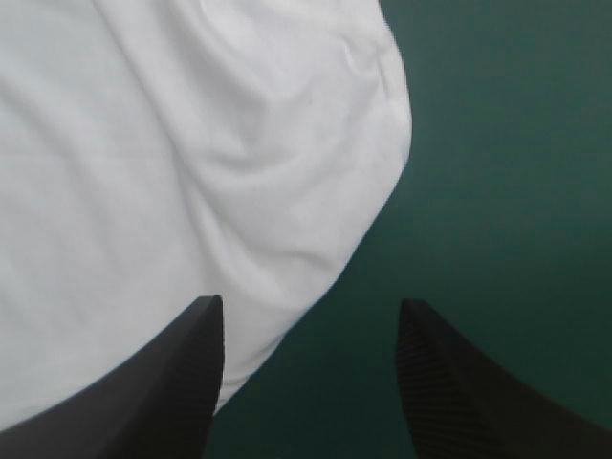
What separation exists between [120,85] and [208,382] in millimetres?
190

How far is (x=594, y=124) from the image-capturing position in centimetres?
24.8

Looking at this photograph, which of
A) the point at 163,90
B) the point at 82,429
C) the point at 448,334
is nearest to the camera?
the point at 82,429

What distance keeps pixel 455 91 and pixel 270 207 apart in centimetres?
11.5

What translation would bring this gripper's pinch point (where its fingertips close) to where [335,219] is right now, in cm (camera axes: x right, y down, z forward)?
(1.5, -2.6, 12.9)

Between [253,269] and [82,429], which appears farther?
[253,269]

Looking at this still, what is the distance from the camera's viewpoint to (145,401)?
0.073 meters

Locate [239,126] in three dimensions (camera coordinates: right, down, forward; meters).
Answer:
(-0.034, -0.042, 0.248)

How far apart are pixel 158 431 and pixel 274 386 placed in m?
0.197

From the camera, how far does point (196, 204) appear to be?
9.90 inches

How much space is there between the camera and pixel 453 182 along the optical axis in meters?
0.250

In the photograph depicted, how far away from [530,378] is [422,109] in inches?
6.10

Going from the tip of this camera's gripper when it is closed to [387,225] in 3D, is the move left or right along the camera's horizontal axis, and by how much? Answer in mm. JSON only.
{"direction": "right", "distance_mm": 43}

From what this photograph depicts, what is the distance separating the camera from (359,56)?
24.7cm

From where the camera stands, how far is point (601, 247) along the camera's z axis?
25.1cm

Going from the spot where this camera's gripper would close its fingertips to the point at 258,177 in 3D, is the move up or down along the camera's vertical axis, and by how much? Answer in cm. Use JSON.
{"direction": "up", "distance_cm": 4.8}

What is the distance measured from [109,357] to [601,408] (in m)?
0.270

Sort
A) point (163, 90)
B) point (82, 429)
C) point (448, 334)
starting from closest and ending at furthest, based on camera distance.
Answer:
point (82, 429) → point (448, 334) → point (163, 90)

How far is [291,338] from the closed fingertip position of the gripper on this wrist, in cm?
14.2

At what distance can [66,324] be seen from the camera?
0.847ft

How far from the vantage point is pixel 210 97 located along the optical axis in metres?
0.247

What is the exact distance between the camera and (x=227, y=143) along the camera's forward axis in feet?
0.816

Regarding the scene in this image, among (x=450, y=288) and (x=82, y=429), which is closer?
(x=82, y=429)

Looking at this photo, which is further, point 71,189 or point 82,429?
point 71,189

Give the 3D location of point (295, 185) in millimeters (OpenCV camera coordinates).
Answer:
(-5, -12, 250)

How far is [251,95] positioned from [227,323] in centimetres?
12.2

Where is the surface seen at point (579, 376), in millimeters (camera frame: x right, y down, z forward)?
(148, 91, 257)
